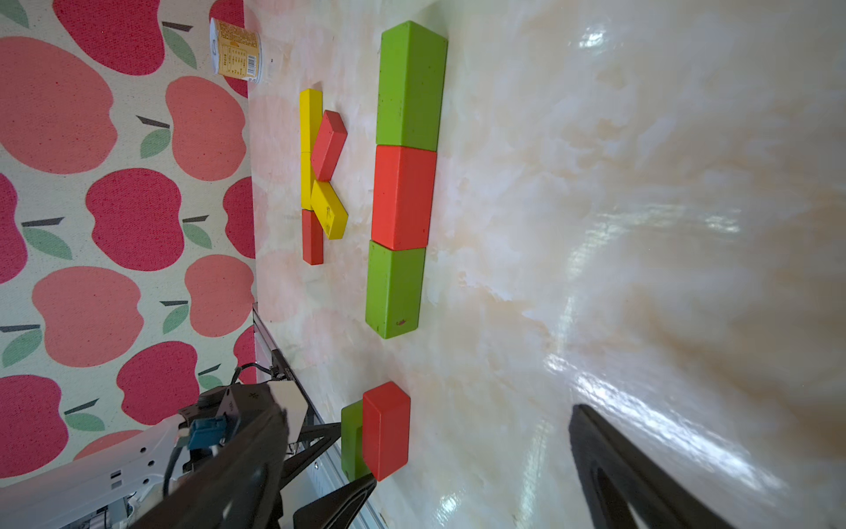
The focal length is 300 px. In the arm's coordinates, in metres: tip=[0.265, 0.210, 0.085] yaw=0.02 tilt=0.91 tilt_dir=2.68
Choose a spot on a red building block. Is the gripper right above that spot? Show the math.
Red building block: pixel (333, 131)
Where the gripper would land: (547, 356)
Offset right in the picture ≈ -0.202 m
Offset up in the picture ≈ 0.141 m
Picture right, in the arm's axes = (cos(yaw), sin(yaw)) = (cos(0.02), sin(0.02)) = (1.000, 0.020)
Picture up, in the arm's axes = (-sin(yaw), cos(yaw)) = (-0.020, 1.000)
Move = offset right * picture right + offset up * picture up = -0.202 * (1.000, 0.020) + 0.141 * (-0.020, 1.000) = (-0.205, 0.137) m
New position = tip + move = (0.265, 0.210) + (-0.205, 0.137) = (0.060, 0.347) m
Length of the move = sqrt((-0.205)^2 + 0.137^2) = 0.247 m
Lined up (within 0.02 m)? 0.247 >= 0.02, so no
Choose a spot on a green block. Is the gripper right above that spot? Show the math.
Green block: pixel (412, 56)
Where the gripper would land: (547, 356)
Offset right in the picture ≈ -0.069 m
Offset up in the picture ≈ 0.147 m
Picture right, in the arm's axes = (cos(yaw), sin(yaw)) = (cos(0.02), sin(0.02)) = (1.000, 0.020)
Picture up, in the arm's axes = (-sin(yaw), cos(yaw)) = (-0.020, 1.000)
Move = offset right * picture right + offset up * picture up = -0.069 * (1.000, 0.020) + 0.147 * (-0.020, 1.000) = (-0.072, 0.146) m
New position = tip + move = (0.265, 0.210) + (-0.072, 0.146) = (0.193, 0.356) m
Length of the move = sqrt((-0.072)^2 + 0.146^2) = 0.163 m
Lined up (within 0.02 m)? 0.163 >= 0.02, so no
